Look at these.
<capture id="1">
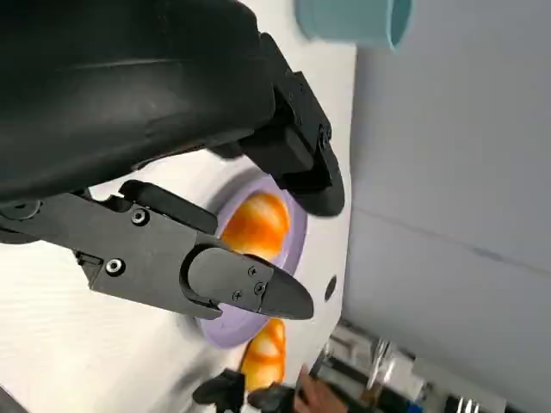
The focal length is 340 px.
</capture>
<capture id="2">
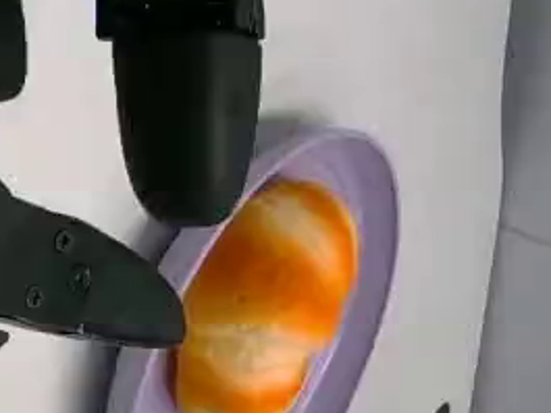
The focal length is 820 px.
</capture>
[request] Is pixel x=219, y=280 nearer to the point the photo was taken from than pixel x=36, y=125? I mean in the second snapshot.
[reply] no
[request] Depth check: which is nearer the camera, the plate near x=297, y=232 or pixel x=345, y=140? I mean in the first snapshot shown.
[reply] the plate near x=297, y=232
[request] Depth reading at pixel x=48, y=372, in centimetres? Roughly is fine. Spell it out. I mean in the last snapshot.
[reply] twenty-six centimetres
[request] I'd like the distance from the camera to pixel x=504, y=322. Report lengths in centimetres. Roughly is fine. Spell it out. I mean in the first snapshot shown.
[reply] fifty-eight centimetres
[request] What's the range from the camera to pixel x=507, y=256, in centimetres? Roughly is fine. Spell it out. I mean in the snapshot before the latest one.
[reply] fifty-two centimetres
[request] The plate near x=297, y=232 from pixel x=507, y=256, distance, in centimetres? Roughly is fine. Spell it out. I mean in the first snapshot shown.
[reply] thirty-four centimetres
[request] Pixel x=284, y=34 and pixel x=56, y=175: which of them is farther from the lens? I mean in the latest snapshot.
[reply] pixel x=284, y=34
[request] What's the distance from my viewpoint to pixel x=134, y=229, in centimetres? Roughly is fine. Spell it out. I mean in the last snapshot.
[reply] twenty-eight centimetres
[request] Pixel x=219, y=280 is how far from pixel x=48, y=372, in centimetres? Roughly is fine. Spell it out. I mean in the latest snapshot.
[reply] six centimetres
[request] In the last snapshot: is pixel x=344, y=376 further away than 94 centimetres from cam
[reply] no
